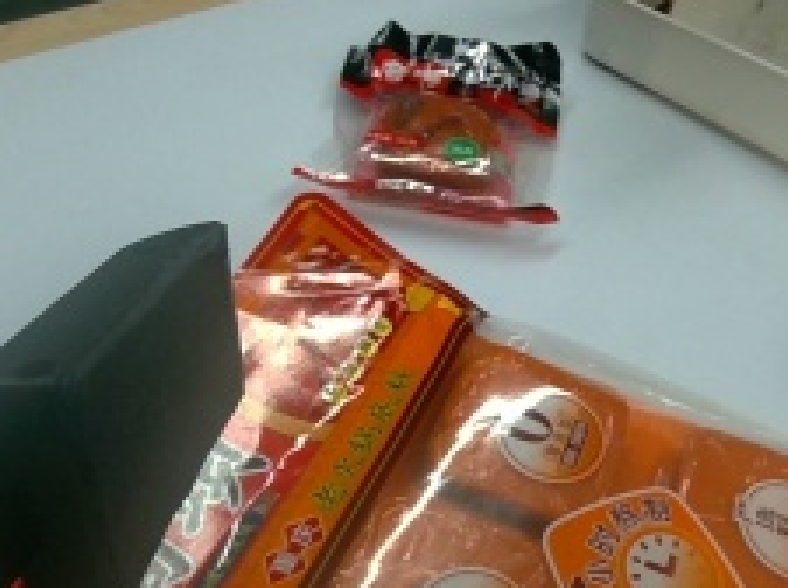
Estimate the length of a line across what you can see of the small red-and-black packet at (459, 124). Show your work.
Physical size ~ 10.9 cm
Endpoints: (343, 108), (554, 137)
Size in pixels = sqrt((554 - 343)**2 + (137 - 108)**2) = 213 px
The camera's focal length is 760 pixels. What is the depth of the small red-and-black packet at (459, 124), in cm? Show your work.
Depth = focal length * physical size / size in pixels = 760 * 10.9 / 213 = 38.9 cm
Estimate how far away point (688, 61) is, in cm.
42.1
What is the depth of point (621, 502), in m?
0.231
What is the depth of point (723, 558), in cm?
22.1
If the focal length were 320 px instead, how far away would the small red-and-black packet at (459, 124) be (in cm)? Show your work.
Depth = focal length * physical size / size in pixels = 320 * 10.9 / 213 = 16.4 cm
